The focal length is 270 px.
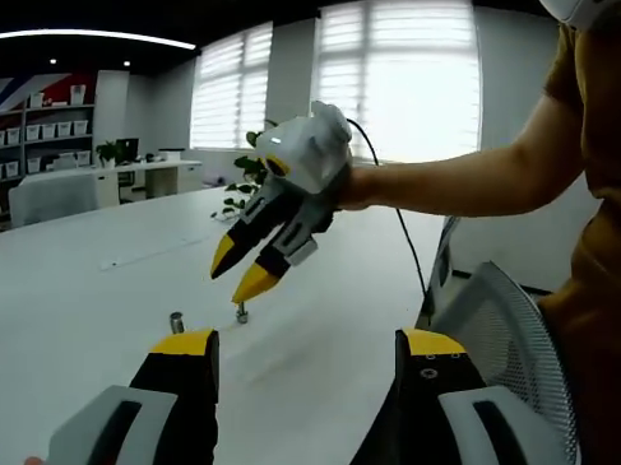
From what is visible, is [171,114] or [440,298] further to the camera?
[171,114]

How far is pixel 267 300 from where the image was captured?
0.469 meters

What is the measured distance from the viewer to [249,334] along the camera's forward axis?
0.372 metres

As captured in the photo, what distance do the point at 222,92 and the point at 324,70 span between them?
5.059ft

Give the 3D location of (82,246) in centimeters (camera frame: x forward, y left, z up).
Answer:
(54.8, 62.8, -5.1)

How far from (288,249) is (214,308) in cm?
24.5

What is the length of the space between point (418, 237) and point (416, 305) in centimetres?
47.4

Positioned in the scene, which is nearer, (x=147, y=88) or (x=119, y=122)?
(x=119, y=122)

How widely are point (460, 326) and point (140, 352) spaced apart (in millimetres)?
437

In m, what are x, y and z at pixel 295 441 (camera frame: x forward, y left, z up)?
(0.211, 0.012, -0.211)

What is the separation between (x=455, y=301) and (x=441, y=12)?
2508 millimetres

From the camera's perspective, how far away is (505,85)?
1440 millimetres

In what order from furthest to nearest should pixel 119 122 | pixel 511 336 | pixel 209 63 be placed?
pixel 209 63, pixel 119 122, pixel 511 336

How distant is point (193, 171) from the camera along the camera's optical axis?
2.742m

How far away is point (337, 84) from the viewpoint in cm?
226.2

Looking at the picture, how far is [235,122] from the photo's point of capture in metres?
3.061

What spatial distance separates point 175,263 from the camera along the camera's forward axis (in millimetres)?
561

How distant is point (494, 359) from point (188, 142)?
4.145 metres

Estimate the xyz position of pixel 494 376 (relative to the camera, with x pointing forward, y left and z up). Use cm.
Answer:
(20.3, -19.2, -15.3)

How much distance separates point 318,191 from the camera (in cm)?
23.8

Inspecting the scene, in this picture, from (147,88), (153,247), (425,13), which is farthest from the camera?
(147,88)

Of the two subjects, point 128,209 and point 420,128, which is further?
point 420,128

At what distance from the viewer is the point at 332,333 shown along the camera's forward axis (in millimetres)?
396
